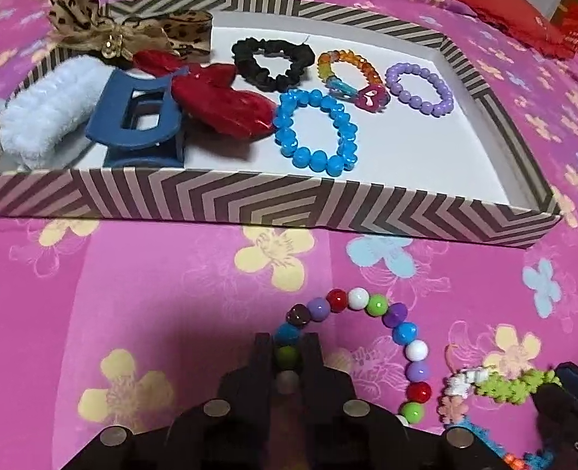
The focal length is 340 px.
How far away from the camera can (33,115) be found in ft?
0.424

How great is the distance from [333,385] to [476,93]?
25.6cm

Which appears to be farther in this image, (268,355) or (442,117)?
(442,117)

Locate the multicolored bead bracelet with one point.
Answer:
[356,322]

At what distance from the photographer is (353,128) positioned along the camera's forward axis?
192mm

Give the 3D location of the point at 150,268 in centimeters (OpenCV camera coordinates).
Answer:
(-6.1, 1.4, 13.8)

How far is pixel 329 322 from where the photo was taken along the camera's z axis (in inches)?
5.37

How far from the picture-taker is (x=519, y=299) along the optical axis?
15.6cm

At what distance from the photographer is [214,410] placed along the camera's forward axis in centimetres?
7.4

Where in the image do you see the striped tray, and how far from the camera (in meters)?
(234, 207), 0.140 meters

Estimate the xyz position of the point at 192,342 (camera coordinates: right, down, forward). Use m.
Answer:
(-0.039, 0.042, 0.124)

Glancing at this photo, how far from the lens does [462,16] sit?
47.5cm

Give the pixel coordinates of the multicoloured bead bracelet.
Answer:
(403,333)

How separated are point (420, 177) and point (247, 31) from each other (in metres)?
0.202

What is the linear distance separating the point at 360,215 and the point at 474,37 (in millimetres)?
481

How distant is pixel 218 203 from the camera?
13.7 centimetres

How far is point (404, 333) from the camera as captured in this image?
132 mm

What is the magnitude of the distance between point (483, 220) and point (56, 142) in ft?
0.719

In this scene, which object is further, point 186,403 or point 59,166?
point 59,166

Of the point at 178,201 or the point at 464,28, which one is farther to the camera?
the point at 464,28

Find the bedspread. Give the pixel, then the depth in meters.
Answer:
(16,327), 0.112 meters
